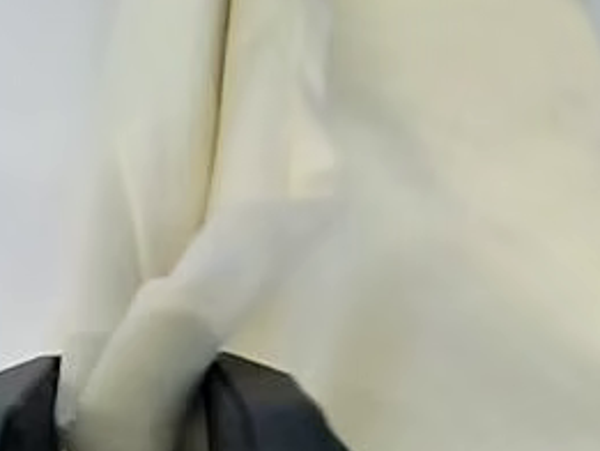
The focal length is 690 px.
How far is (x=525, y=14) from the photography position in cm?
29.8

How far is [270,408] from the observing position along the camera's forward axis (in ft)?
0.24

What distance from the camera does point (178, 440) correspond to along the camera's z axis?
0.267 feet

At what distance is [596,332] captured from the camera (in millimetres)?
210

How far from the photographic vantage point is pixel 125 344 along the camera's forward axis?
0.269 ft

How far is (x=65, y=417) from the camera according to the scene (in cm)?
7.6

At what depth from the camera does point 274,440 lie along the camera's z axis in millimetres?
69

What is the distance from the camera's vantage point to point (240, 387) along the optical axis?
0.244 ft
